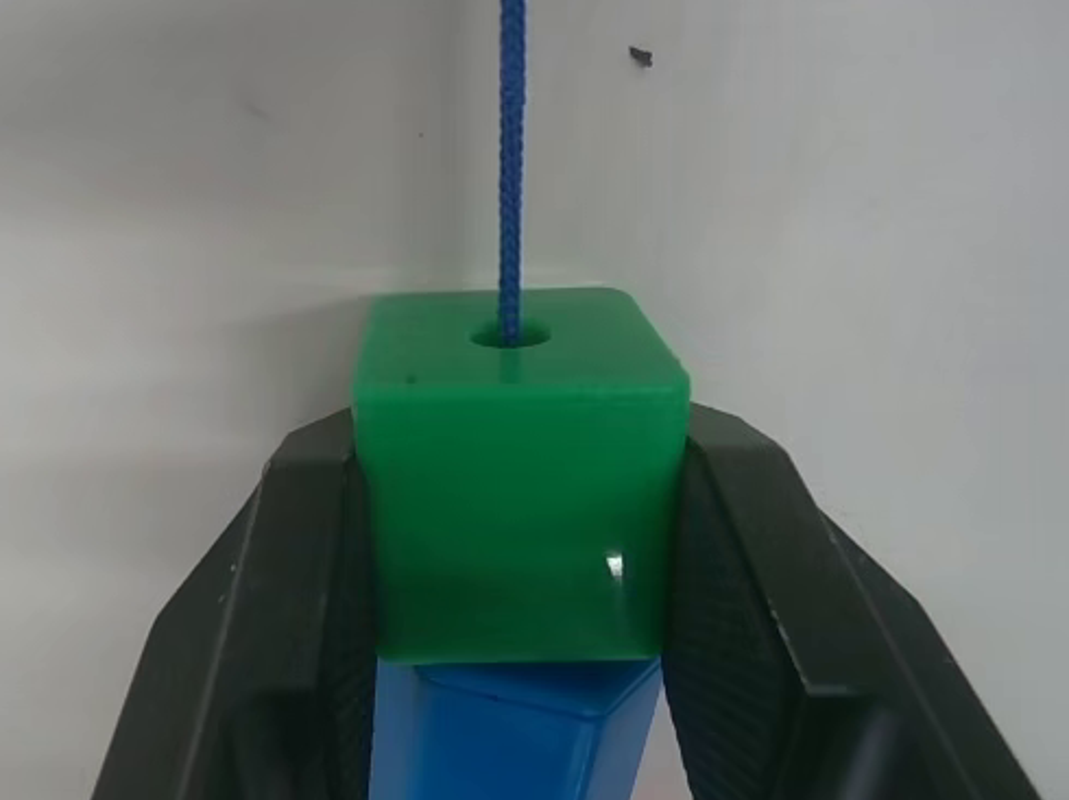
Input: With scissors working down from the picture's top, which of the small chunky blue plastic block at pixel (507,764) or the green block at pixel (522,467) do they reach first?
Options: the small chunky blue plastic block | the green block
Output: the green block
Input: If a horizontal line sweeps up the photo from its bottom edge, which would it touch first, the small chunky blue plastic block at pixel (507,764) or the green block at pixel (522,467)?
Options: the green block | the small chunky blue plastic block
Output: the small chunky blue plastic block
